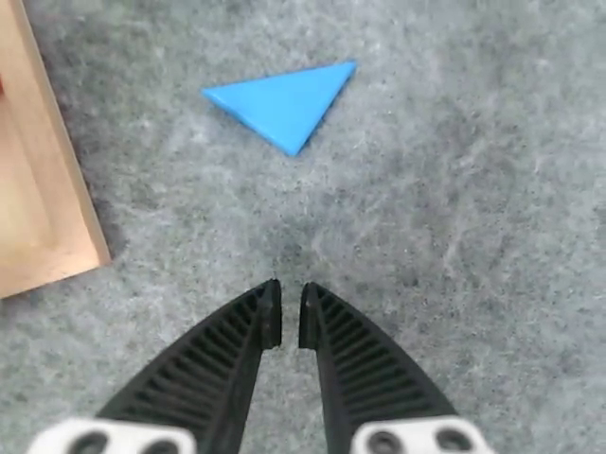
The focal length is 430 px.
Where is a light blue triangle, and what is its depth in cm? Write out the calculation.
Location: (283, 100)
Edge pixels: (278, 75), (293, 155)
Size in the image = √((293 - 278)² + (155 - 75)²) = 81 px
Physical size ≈ 2.5 cm
Distance from the camera = focal length × physical size / size in the image = 430 × 2.5 / 81 = 13.3 cm
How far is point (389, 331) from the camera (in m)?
0.146
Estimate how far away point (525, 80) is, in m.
0.148
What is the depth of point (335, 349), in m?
0.101
